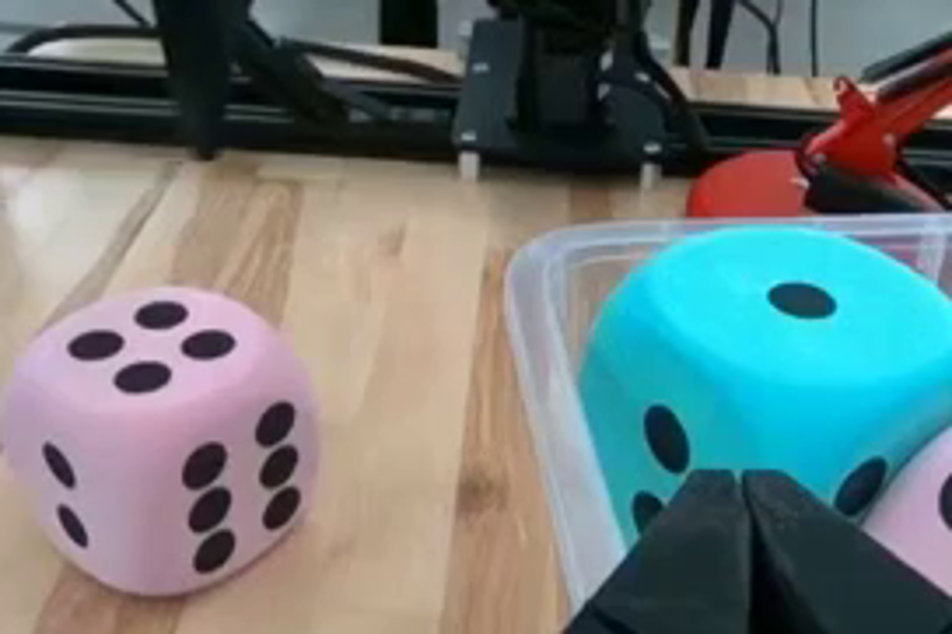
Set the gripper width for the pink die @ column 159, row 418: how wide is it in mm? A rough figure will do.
About 96 mm.

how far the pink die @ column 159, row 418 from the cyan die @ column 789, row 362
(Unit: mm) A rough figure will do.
About 205 mm.

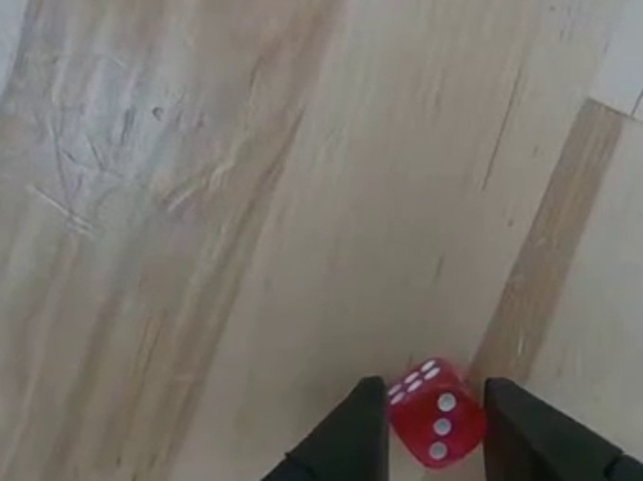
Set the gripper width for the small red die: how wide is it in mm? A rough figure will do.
About 14 mm.

